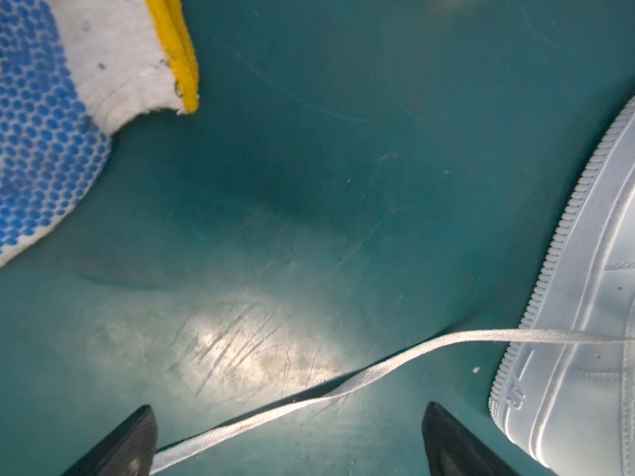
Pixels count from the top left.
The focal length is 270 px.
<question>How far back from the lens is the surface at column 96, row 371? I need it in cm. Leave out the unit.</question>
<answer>12.5</answer>
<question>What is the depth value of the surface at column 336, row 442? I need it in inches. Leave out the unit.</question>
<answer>7.3</answer>
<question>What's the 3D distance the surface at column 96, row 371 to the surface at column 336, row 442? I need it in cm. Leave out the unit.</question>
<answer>16.0</answer>
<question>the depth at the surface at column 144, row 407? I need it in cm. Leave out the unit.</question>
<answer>8.4</answer>
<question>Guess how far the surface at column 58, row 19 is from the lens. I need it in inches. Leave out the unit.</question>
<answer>3.7</answer>
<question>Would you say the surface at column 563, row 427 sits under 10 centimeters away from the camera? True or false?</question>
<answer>False.</answer>
